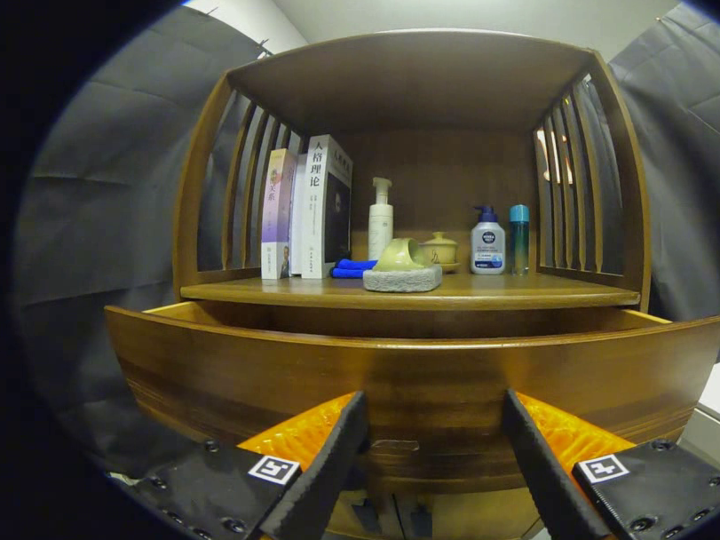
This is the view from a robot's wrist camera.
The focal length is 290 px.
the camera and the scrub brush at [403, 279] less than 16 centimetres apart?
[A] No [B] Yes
[A] No
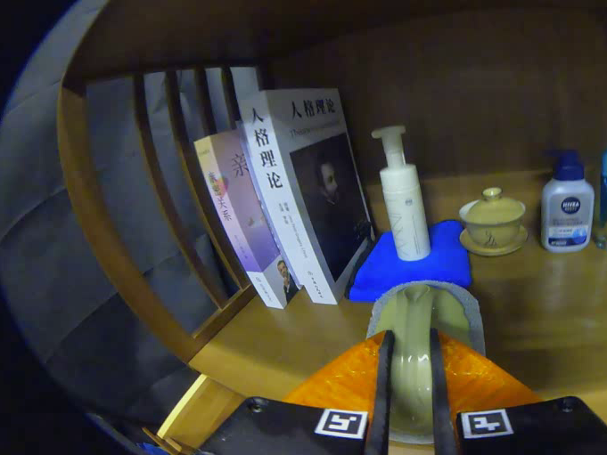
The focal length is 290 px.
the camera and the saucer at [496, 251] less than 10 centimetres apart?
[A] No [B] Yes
[A] No
